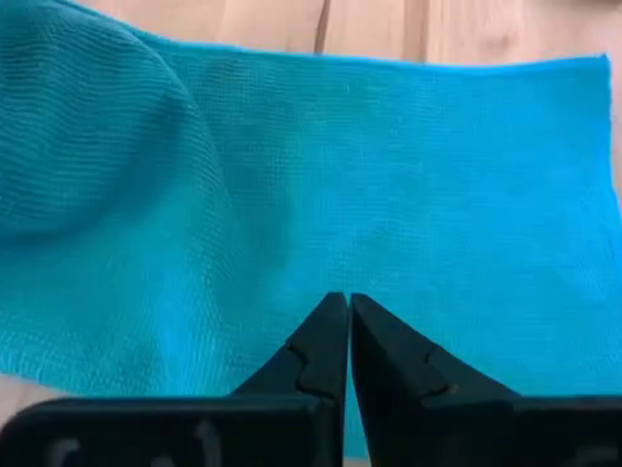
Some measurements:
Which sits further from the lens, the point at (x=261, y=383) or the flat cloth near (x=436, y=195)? the flat cloth near (x=436, y=195)
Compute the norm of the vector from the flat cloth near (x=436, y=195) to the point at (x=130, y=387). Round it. 11 centimeters
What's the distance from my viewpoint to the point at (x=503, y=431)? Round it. 4 centimeters
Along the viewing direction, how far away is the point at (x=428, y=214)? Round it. 14 centimeters
